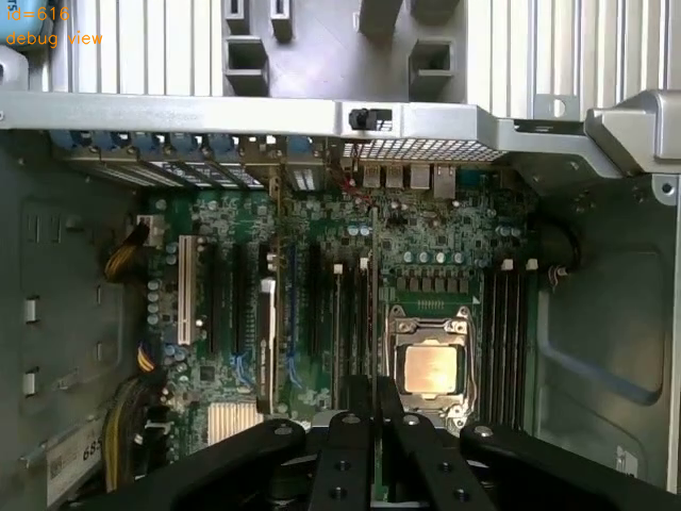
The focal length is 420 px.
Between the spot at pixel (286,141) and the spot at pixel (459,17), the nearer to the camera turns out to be the spot at pixel (286,141).
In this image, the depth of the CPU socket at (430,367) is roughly 34 cm.
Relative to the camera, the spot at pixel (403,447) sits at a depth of 9 cm.
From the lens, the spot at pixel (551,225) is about 32 cm away.
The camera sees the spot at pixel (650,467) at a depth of 23 cm.
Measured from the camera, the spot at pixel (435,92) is 35 cm away.
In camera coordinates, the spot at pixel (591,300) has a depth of 28 cm.
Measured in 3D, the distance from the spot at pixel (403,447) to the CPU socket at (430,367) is 26 cm.
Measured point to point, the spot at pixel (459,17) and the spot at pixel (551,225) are 19 cm apart.
